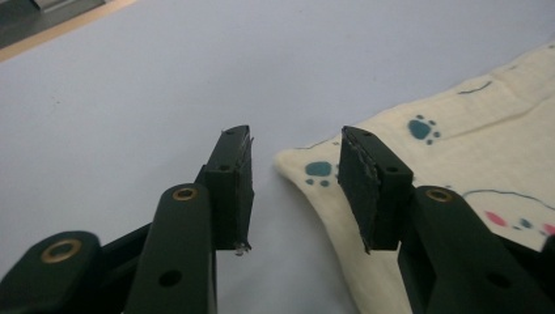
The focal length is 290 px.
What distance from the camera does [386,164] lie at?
3.15 inches

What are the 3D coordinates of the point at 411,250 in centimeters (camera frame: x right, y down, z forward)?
(3.4, 2.4, 7.3)

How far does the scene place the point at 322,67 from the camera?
17.1 centimetres

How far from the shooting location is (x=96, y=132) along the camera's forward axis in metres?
0.156

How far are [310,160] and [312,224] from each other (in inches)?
1.17

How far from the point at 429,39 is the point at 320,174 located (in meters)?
0.123

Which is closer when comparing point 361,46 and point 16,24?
point 361,46

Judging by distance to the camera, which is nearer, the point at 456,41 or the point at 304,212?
the point at 304,212

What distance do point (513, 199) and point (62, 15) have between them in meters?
1.691

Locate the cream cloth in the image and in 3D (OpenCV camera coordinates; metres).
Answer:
(458, 164), at (0.087, 0.003, 0.136)

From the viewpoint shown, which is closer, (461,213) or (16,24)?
(461,213)

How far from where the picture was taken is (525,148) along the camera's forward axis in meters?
0.145

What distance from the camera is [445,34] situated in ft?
0.589

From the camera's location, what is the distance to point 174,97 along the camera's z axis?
16.5 centimetres

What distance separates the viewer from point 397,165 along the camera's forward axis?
80 mm

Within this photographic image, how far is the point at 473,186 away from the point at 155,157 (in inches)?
6.19

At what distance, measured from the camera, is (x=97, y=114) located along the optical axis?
161mm

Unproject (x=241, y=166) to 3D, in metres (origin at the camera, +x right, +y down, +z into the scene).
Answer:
(-0.011, 0.003, 0.087)
